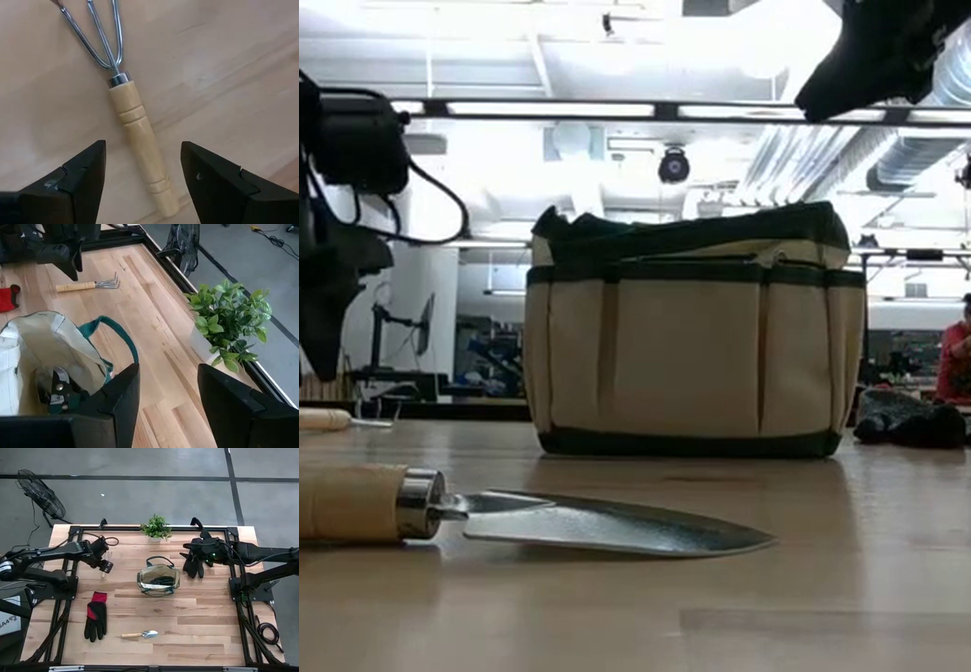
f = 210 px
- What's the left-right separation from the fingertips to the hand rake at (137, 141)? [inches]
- 0.1 in to the left
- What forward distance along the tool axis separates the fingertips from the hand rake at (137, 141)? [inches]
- 1.2 in
